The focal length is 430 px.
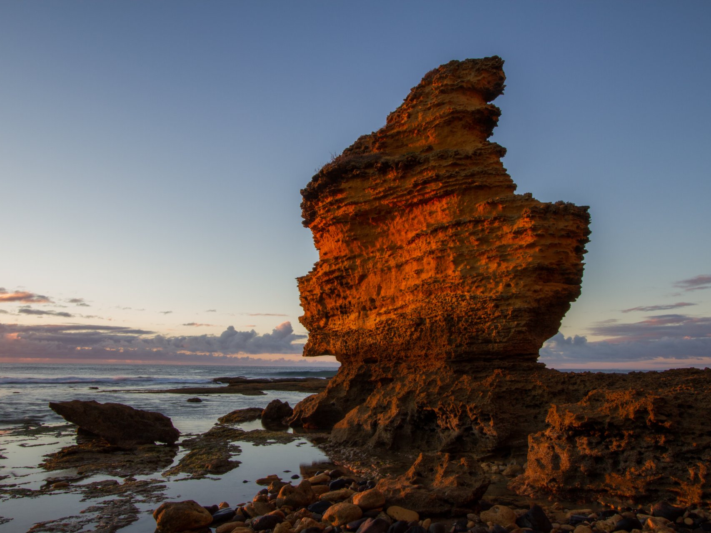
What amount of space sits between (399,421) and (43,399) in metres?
22.8

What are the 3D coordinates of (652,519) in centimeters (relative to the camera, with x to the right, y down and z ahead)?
(345, 294, 508)

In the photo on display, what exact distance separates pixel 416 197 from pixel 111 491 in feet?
31.5

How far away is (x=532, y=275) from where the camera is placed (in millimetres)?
9999

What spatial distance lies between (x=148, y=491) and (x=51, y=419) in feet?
38.1

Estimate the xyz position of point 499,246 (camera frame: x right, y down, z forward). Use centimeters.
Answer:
(351, -50, 1062)

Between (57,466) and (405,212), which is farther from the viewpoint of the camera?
(405,212)

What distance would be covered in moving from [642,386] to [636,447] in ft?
6.45

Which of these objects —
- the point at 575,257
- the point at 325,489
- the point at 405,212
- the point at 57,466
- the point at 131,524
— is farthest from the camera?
the point at 405,212

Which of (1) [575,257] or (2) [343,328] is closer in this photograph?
(1) [575,257]

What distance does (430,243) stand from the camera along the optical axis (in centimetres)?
1179

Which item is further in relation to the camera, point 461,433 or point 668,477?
point 461,433

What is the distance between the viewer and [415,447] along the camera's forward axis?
10.2m

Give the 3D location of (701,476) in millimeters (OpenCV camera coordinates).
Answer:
(4303, 2618, 5444)

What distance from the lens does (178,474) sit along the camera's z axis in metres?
8.28

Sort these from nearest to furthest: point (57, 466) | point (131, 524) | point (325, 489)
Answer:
1. point (131, 524)
2. point (325, 489)
3. point (57, 466)

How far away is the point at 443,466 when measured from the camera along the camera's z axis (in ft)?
21.3

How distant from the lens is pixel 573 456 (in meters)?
6.34

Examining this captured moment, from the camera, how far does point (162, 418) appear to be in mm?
12128

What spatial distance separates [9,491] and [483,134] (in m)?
13.4

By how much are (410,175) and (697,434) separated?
28.7 ft

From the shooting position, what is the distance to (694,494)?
5.45m

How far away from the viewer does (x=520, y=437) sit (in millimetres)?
9031
